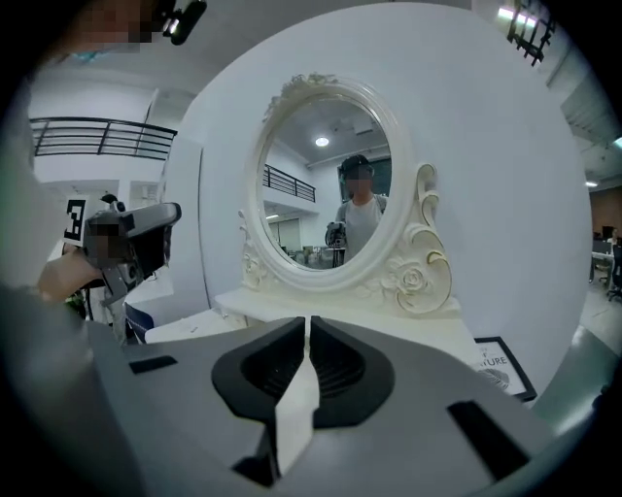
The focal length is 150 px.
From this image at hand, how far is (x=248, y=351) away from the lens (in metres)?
0.06

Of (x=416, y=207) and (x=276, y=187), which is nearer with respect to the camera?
(x=416, y=207)

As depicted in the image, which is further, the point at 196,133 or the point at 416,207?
the point at 196,133

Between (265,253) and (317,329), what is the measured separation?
42.3 centimetres

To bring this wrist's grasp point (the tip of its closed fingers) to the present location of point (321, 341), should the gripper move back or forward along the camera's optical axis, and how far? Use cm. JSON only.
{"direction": "back", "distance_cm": 2.2}

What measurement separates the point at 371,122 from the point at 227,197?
689 millimetres

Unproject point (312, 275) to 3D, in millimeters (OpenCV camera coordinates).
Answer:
(-1, 81, 396)

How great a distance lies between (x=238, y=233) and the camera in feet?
2.00

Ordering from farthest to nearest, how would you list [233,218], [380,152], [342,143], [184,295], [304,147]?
[184,295], [233,218], [304,147], [342,143], [380,152]

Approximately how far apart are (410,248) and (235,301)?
0.53 metres

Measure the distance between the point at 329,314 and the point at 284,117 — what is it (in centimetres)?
66.4

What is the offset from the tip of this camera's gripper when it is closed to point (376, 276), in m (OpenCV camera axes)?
(0.151, 0.016, 0.206)

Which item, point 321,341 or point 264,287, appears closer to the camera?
point 321,341

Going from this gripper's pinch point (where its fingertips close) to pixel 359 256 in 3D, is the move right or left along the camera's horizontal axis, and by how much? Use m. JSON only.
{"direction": "right", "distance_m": 0.111}

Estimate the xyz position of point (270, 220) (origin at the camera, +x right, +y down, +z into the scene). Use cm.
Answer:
(-15.4, -9.0, 52.2)

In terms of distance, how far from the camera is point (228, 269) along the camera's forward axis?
0.72 m

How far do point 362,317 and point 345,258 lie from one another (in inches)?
5.92

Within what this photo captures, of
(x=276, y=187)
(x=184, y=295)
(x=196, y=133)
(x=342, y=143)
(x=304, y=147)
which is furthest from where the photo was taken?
(x=196, y=133)

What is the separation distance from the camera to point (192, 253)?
0.89 meters

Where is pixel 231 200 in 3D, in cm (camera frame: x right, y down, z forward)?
(-38.9, -21.7, 64.1)

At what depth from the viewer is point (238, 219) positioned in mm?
602

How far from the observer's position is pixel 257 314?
14.51 inches

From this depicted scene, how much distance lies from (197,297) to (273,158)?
1094 millimetres

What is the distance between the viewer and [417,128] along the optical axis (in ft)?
0.76

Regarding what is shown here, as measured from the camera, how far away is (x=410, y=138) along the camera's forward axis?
0.792ft

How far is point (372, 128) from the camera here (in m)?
0.31

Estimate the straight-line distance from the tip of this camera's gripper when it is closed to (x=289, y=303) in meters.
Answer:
0.35
